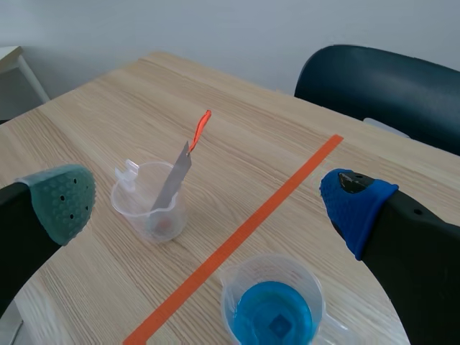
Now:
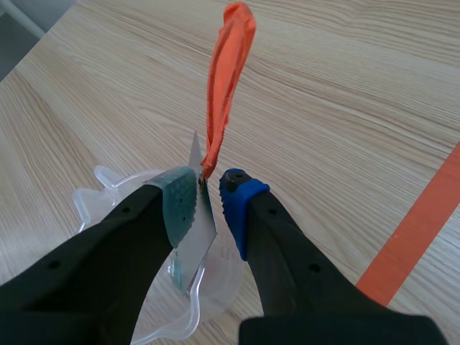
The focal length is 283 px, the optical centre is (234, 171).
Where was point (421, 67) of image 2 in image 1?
[280, 151]
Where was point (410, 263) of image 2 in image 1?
[260, 221]
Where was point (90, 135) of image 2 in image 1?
[99, 157]
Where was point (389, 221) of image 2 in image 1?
[255, 206]
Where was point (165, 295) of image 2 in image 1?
[139, 236]
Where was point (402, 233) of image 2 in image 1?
[259, 211]
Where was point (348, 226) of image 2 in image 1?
[238, 208]
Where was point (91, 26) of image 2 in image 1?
[106, 96]
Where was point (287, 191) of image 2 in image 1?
[213, 193]
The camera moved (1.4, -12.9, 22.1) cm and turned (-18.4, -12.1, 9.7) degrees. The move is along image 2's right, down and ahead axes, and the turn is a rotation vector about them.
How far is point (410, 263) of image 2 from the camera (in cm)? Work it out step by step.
Same point in image 1: (260, 221)
Lens distortion: small
Corrected for the turn = (260, 221) rotated by (18.4, 12.1, -9.7) degrees = (323, 119)
Shift in y = 119 - 263 = -144 px
Pixels from centre = 119 - 171 = -52 px
Depth = (focal length × move down - pixels from centre × move ahead) / shift = (283 × (-12.9) - (-52) × 22.1) / (-144) = (-3650.7 - (-1149.2)) / (-144) = -2501.5 / (-144) = 17.4 cm
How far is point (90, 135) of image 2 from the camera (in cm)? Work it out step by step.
Same point in image 1: (99, 157)
Lens distortion: small
Corrected for the turn = (99, 157) rotated by (18.4, 12.1, -9.7) degrees = (153, 84)
Shift in x = 153 - 90 = 63 px
Pixels from centre = 153 - 234 = -81 px
Depth = (focal length × move right - pixels from centre × move ahead) / shift = (283 × 1.4 - (-81) × 22.1) / 63 = (396.2 - (-1790.1)) / 63 = 2186.3 / 63 = 34.7 cm
